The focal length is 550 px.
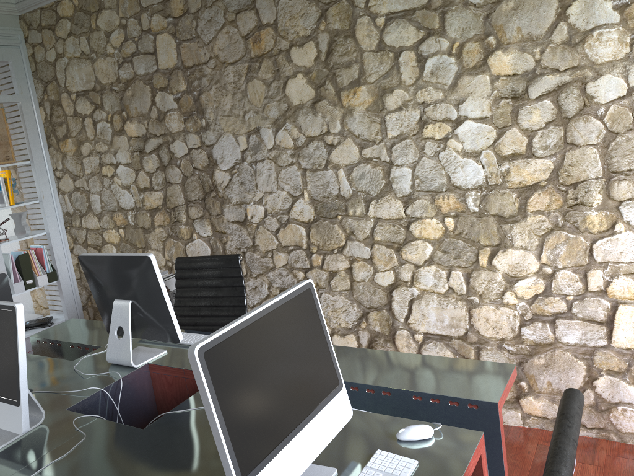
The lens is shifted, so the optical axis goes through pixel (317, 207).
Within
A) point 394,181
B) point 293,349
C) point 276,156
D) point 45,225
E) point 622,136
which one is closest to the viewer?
point 293,349

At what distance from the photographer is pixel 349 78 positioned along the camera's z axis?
288cm

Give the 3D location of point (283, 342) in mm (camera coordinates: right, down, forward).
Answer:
(-86, 343, 1394)

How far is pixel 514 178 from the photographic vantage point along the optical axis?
255cm

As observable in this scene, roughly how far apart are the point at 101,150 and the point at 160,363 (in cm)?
218

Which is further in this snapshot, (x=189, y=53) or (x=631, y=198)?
(x=189, y=53)

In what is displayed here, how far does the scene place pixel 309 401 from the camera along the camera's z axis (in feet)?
4.69

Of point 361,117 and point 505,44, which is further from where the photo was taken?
point 361,117

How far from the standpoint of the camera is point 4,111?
4.20m

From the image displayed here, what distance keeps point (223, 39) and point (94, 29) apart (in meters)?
1.15

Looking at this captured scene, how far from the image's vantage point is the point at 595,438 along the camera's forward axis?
2.60m

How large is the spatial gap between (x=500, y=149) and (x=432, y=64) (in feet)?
1.70

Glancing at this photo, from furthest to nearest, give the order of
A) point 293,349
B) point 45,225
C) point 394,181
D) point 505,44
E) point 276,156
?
1. point 45,225
2. point 276,156
3. point 394,181
4. point 505,44
5. point 293,349

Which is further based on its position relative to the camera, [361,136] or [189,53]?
[189,53]

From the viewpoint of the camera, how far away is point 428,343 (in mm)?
2956

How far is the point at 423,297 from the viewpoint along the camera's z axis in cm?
291

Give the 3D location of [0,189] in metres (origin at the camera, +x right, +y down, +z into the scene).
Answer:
(-2.39, -0.14, 4.14)

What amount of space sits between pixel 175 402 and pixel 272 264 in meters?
1.21

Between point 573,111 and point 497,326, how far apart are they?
109 centimetres

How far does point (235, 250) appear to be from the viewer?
354 centimetres

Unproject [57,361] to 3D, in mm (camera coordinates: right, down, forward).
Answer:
(-1209, 718, 2552)

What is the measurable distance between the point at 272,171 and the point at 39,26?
229cm

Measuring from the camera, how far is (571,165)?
2.42m
